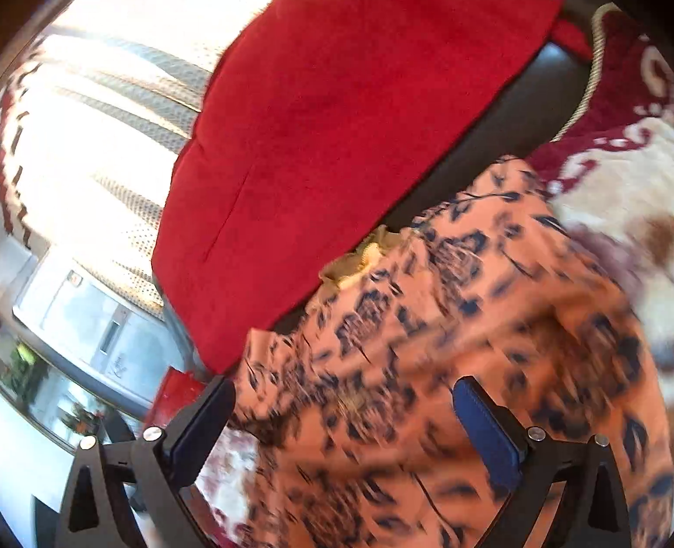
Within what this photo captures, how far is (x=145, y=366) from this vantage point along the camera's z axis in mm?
1090

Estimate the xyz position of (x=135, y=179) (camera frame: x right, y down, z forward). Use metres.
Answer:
(-0.712, -0.350, 0.715)

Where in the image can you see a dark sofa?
[549,96]

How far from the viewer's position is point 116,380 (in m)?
0.99

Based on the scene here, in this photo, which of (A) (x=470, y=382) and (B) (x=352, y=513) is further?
(B) (x=352, y=513)

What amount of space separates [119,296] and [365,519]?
58.71 inches

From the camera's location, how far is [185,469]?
0.186 ft

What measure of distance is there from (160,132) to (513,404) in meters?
0.93

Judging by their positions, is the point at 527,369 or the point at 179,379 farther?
the point at 179,379

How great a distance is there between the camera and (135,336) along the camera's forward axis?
3.574 feet

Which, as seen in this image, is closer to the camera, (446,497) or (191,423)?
(191,423)

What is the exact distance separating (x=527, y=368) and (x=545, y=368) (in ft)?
0.04

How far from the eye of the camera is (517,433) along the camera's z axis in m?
0.06

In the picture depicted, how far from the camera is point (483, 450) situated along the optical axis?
2.74 inches

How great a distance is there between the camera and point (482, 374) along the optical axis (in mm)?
145

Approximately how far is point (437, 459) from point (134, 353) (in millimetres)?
1495

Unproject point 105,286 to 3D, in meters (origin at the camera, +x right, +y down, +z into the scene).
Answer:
(-1.228, 0.039, 1.035)

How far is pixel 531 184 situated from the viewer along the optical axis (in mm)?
176
